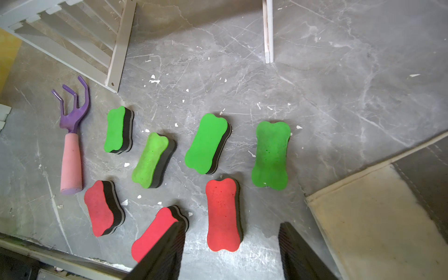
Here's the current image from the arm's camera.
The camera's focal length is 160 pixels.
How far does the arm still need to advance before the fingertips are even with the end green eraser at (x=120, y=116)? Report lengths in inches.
About 7.3 in.
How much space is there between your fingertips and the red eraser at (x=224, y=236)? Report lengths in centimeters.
The gap is 8.8 cm.
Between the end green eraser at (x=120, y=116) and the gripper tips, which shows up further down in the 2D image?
The gripper tips are further down in the 2D image.
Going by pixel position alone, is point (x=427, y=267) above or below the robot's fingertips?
Point (x=427, y=267) appears below the robot's fingertips in the picture.
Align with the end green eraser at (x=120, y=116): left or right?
Left.
